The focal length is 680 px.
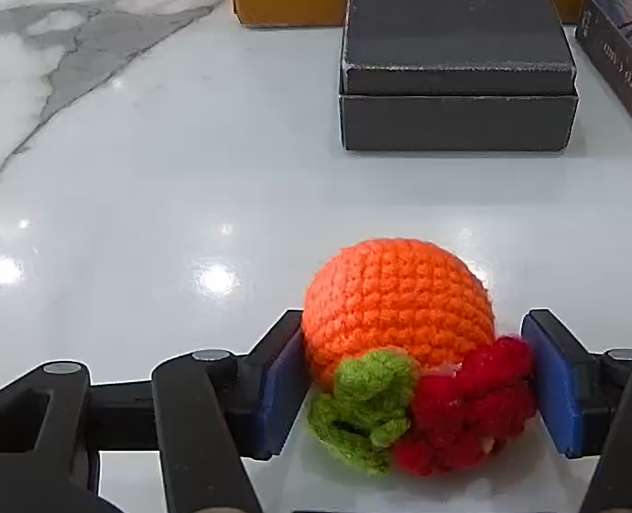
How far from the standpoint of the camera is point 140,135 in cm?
22.9

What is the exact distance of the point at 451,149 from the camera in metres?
0.210

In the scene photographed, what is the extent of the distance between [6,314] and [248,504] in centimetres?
14.1

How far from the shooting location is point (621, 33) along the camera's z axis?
212mm

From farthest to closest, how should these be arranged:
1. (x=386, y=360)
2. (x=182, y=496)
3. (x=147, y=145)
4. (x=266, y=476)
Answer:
(x=147, y=145) → (x=266, y=476) → (x=386, y=360) → (x=182, y=496)

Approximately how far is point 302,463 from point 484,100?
11.5cm

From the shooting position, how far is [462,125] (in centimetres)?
20.2

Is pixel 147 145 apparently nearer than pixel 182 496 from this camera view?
No

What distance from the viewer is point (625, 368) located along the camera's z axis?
0.100 meters

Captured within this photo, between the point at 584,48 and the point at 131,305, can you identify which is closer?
the point at 131,305

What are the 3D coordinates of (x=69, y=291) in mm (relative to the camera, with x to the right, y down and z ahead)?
(-72, 12, 190)

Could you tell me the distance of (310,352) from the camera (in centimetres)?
13.2

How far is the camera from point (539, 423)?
6.05 inches

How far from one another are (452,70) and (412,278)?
3.35 inches

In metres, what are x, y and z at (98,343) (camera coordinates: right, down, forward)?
(-0.059, 0.024, 0.178)

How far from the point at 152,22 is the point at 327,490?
0.209 meters

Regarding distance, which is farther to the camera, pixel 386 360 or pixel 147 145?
pixel 147 145

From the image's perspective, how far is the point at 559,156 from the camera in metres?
0.209

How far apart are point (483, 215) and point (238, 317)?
76 mm

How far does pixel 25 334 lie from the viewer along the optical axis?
7.11 inches

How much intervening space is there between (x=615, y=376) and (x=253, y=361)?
0.198ft

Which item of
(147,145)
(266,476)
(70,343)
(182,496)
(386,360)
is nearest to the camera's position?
(182,496)

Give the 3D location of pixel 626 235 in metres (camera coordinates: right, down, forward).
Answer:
(0.090, -0.005, 0.187)
